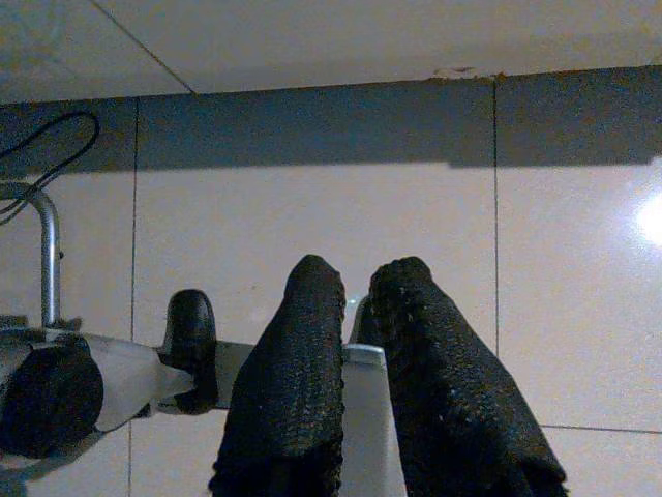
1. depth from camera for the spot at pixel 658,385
58.7 centimeters or so.
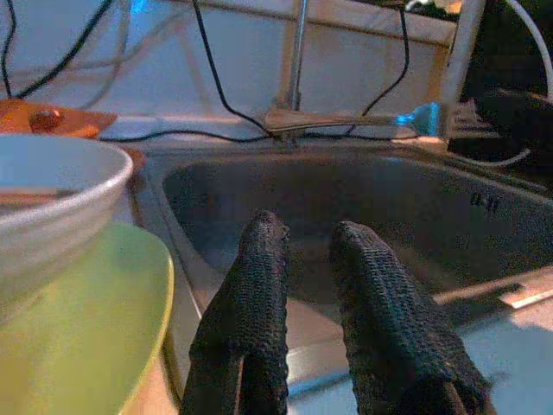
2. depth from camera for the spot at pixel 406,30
66.3 centimeters or so.
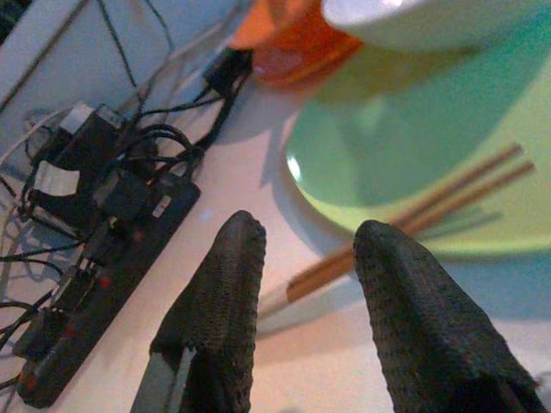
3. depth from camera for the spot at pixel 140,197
34.0 centimeters or so.
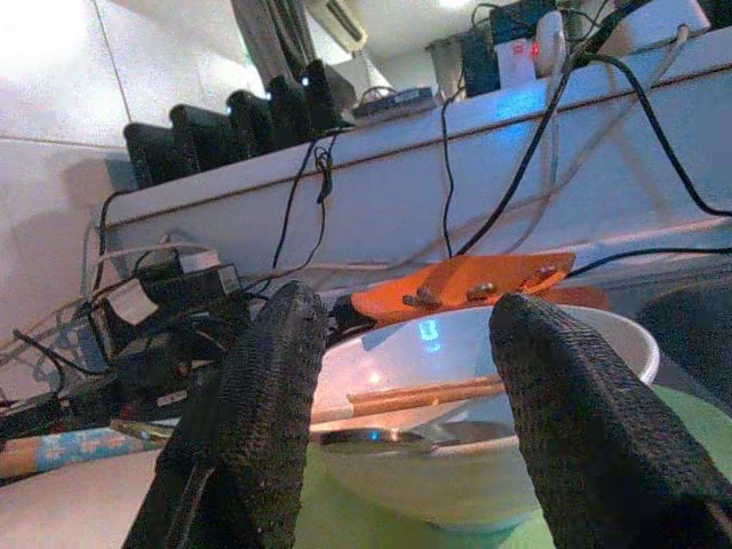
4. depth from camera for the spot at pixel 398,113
55.6 centimeters or so.
